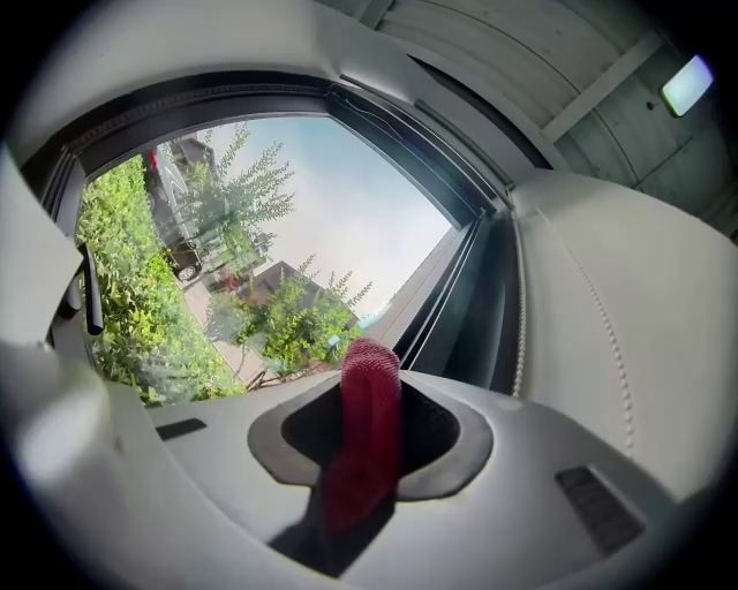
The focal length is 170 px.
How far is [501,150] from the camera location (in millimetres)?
671

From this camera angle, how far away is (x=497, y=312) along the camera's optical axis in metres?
0.158

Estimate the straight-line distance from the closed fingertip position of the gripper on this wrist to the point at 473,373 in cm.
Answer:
9.3

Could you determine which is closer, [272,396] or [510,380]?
[272,396]

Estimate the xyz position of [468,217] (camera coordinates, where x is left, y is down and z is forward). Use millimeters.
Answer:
(-268, -203, 427)

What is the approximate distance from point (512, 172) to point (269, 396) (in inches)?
49.14

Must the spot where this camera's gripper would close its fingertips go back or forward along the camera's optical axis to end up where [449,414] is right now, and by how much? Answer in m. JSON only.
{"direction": "back", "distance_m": 0.050}

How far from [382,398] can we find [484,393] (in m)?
0.048

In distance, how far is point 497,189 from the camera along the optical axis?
380 mm

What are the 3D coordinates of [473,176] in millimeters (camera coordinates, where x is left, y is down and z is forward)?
(-287, -322, 402)

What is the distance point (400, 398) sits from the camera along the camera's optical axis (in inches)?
3.15

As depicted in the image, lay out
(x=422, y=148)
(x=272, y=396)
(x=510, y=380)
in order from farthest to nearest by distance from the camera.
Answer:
(x=422, y=148) > (x=510, y=380) > (x=272, y=396)

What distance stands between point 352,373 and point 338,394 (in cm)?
1.5

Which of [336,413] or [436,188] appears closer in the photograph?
[336,413]

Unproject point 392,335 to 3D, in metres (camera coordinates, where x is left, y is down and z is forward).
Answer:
(-0.024, 0.052, 0.194)

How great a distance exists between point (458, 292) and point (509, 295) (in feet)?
0.206

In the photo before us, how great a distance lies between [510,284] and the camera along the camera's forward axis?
0.190 m

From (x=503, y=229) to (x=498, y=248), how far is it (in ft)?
0.365

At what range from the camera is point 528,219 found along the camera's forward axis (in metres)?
0.320

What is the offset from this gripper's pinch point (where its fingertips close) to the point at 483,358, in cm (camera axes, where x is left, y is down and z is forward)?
(-10.2, 0.5, 2.1)

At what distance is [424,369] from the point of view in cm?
13.0

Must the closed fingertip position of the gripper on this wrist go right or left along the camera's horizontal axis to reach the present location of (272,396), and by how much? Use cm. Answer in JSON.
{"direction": "left", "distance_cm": 3.6}

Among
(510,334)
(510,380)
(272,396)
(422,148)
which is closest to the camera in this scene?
(272,396)

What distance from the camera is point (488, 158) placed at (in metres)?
0.718

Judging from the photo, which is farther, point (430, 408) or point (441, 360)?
point (441, 360)

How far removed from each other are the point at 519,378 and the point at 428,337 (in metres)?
0.087

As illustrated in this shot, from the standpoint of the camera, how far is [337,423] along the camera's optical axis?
0.259 ft
